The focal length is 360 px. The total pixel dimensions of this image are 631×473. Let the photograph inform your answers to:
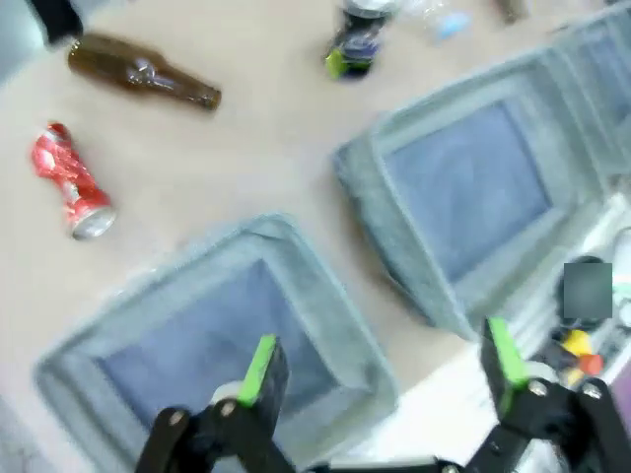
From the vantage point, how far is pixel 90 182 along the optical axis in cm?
29.7

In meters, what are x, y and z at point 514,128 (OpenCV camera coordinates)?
(0.252, -0.144, 0.391)

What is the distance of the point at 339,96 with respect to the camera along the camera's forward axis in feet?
1.214

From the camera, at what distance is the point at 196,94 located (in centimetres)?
31.3

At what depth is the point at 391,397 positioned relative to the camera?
0.968 ft

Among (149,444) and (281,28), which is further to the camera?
(281,28)

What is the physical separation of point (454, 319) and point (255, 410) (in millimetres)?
231

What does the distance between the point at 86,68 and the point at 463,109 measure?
1.396 ft

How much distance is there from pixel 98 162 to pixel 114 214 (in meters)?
0.063

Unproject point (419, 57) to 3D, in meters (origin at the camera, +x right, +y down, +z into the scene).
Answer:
(0.128, -0.226, 0.387)

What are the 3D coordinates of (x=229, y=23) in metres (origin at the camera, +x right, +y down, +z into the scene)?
(-0.101, -0.256, 0.356)

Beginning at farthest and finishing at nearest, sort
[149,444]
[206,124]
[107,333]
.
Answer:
[206,124] → [107,333] → [149,444]

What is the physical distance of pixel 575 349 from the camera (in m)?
0.504

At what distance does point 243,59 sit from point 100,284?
0.286 metres

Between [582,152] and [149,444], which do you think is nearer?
[149,444]

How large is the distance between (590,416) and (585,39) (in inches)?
27.12

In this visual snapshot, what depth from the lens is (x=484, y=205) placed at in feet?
1.251

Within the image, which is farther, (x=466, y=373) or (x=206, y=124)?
(x=466, y=373)

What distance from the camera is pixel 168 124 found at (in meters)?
0.341

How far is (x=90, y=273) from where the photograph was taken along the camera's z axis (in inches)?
12.58

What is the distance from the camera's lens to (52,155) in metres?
0.280

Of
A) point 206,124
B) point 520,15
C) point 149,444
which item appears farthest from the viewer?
point 520,15

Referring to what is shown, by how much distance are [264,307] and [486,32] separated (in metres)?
0.472
